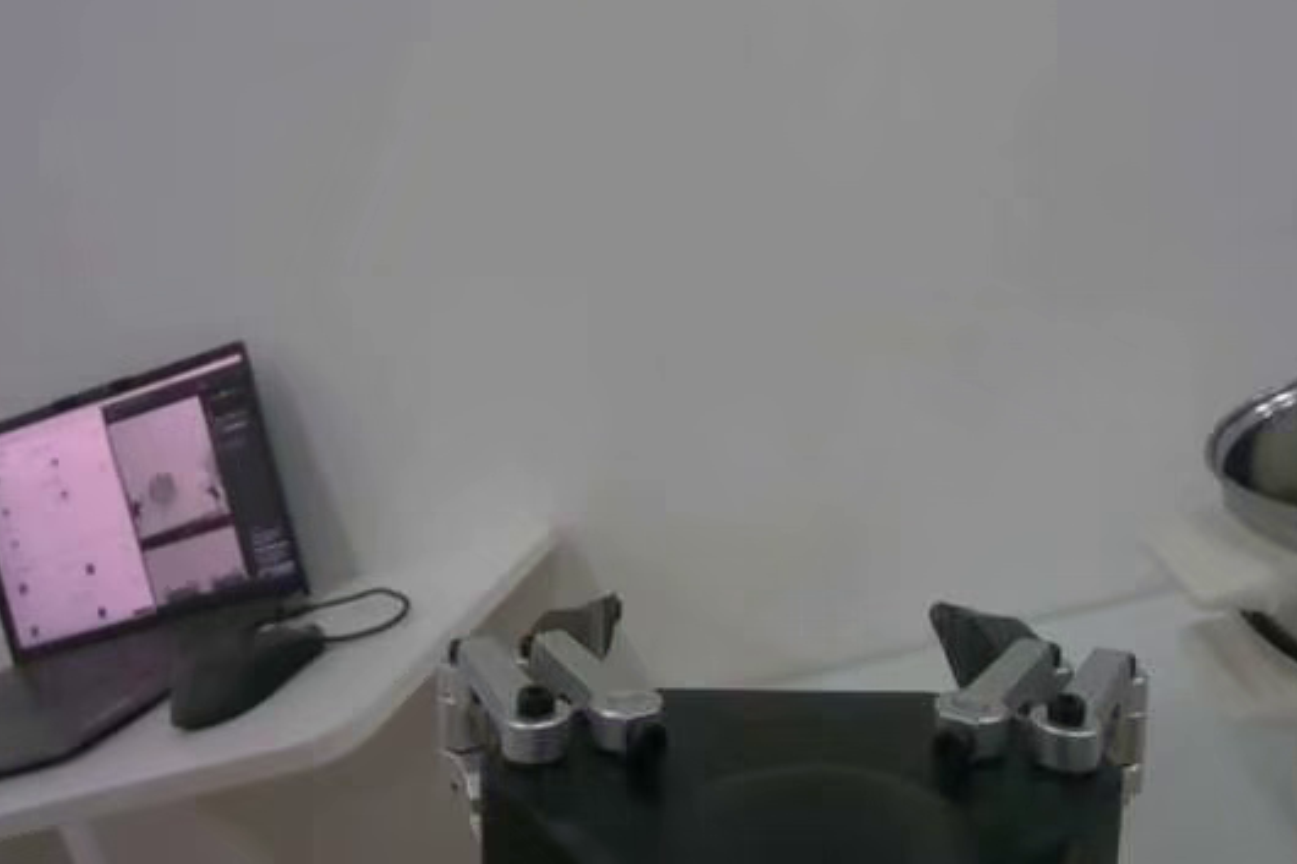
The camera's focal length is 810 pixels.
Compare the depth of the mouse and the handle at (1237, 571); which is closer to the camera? The handle is closer to the camera.
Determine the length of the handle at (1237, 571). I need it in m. 0.065 m, roughly.
